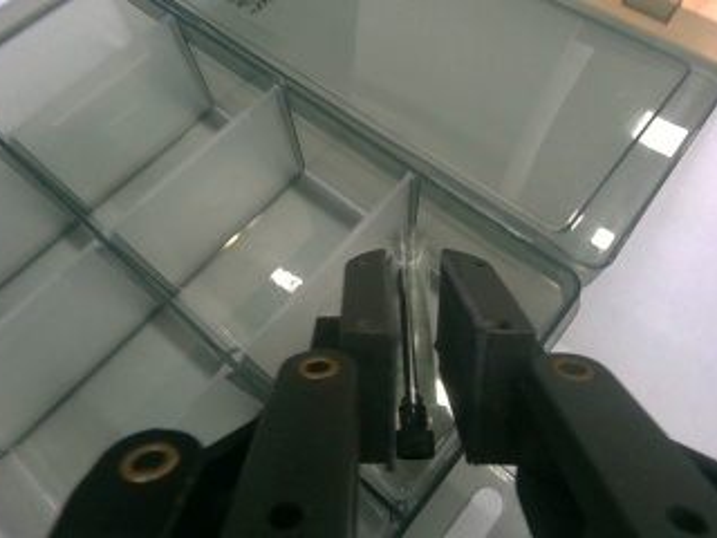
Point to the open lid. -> 476,90
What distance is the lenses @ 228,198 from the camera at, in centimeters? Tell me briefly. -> I don't see any lenses in this image.
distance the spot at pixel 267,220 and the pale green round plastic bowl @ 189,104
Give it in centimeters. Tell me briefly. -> I can't find the pale green round plastic bowl in this picture.
